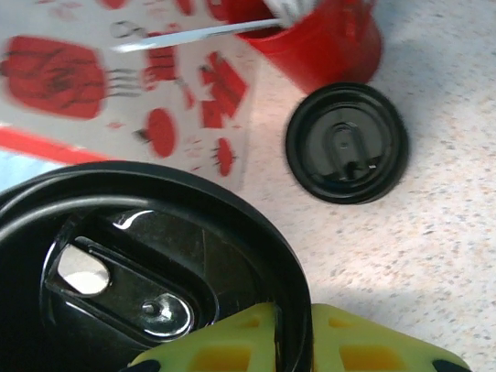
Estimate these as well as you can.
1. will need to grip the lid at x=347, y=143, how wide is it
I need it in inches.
3.5 in, roughly.
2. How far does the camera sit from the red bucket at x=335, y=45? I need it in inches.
The depth is 10.4 in.
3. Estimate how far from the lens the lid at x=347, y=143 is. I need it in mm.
Estimated at 270 mm.
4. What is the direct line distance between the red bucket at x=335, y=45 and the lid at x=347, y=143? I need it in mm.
73 mm or so.
